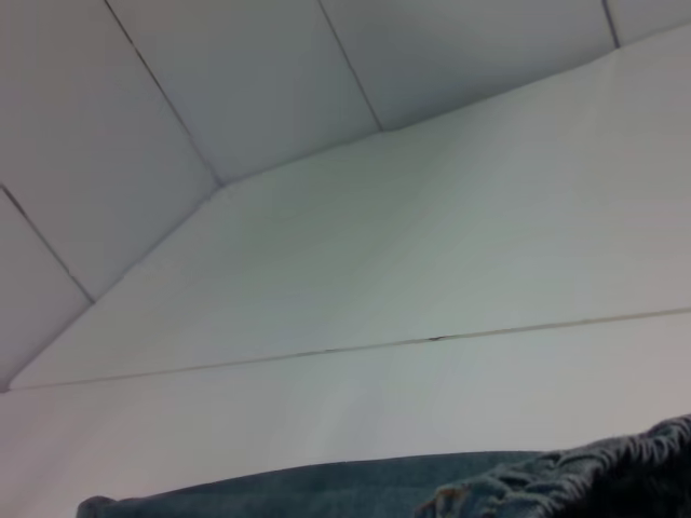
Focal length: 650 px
Guess how far the point at (531, 442) is from the lens. Answer in millimeters. Answer in JSON.
Answer: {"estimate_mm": 391}
Along the viewing direction, how far away is the point at (449, 144), in millimeters? Answer in JSON.
Answer: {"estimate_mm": 913}
How far apart are the point at (449, 144) and the point at (103, 304) in real space, point to point, in millimeters? Answer in JSON.
Answer: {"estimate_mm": 593}
From where this photo was taken, how far away is the point at (226, 118), in millimeters? Answer in JSON.
Answer: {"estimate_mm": 1206}
